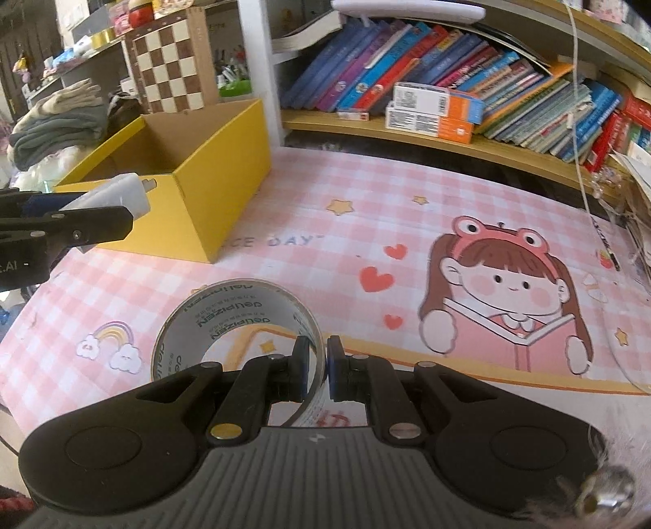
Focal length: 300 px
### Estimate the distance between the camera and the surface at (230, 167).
around 0.334 metres

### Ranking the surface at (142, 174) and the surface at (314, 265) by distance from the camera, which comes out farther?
the surface at (142, 174)

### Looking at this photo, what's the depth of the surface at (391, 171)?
around 0.436 metres

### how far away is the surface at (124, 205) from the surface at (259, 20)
around 0.411 metres

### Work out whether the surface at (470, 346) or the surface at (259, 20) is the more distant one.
the surface at (259, 20)

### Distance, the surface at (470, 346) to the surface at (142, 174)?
around 0.548 metres

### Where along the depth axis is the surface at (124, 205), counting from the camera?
around 0.139 metres

